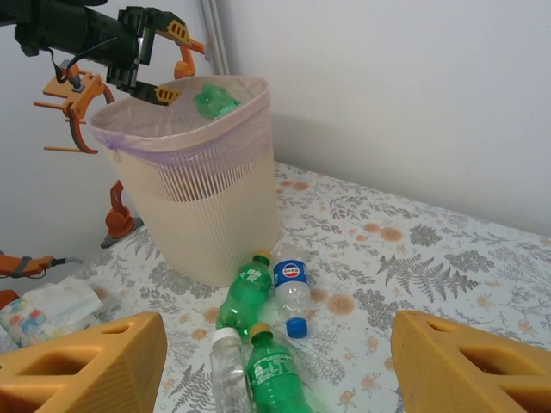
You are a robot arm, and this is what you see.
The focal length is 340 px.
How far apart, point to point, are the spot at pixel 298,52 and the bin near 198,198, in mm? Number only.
493
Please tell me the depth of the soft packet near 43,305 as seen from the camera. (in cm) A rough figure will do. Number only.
54
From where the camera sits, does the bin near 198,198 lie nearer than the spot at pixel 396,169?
yes
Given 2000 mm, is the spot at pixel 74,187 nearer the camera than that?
yes
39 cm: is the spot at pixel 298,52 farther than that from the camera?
yes
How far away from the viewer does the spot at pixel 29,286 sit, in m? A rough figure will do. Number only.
0.70
